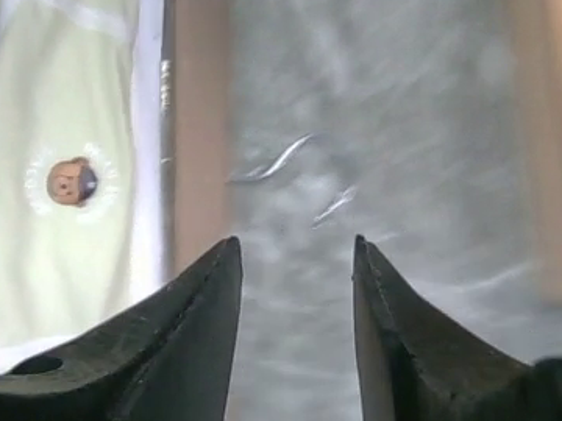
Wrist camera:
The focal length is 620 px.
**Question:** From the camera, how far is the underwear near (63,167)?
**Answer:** 11.4 in.

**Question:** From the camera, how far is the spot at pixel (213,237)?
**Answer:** 13.0 in.

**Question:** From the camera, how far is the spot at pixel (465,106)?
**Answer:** 14.9 in.

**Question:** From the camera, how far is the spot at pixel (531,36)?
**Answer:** 14.2 in.

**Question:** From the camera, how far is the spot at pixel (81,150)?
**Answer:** 11.6 in.

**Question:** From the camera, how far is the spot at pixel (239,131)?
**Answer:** 13.0 in.

